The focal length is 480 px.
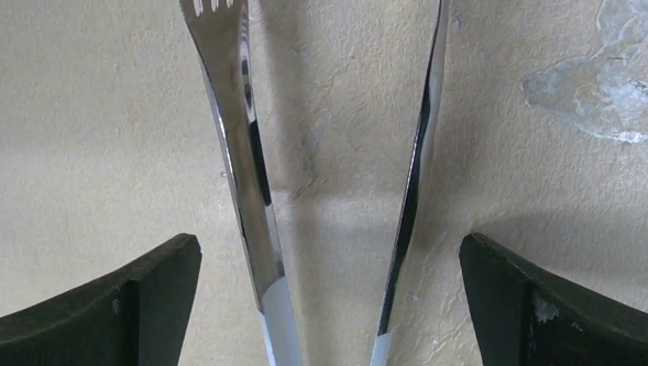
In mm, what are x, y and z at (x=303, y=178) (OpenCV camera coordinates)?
(-7, -1, 160)

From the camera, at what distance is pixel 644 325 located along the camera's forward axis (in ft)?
0.247

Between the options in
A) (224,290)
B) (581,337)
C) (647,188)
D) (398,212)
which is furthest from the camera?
(224,290)

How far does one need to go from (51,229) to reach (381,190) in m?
0.154

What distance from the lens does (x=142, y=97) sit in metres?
0.168

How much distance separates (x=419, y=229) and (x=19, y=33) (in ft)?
0.521

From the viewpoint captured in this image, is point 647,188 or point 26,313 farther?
point 647,188

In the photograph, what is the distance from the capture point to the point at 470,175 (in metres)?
0.141

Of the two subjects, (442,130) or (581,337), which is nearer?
(581,337)

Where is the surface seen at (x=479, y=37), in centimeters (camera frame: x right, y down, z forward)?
(4.1, -3.8, 12.5)

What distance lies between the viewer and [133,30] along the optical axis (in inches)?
6.22

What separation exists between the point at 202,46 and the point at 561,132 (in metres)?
0.099

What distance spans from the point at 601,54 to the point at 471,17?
3.3 centimetres

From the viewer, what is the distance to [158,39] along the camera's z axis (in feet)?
0.513

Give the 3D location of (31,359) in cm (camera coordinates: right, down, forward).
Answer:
(-4.2, 2.5, 6.8)

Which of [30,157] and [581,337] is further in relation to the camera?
[30,157]

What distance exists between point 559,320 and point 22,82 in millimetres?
197

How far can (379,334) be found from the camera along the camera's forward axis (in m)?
0.176

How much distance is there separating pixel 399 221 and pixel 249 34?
0.245 feet

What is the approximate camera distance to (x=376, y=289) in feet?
0.554

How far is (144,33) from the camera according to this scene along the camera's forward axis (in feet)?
0.516

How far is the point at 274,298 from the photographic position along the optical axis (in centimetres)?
15.9

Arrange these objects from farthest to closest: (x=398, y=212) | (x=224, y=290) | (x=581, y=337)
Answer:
(x=224, y=290) → (x=398, y=212) → (x=581, y=337)
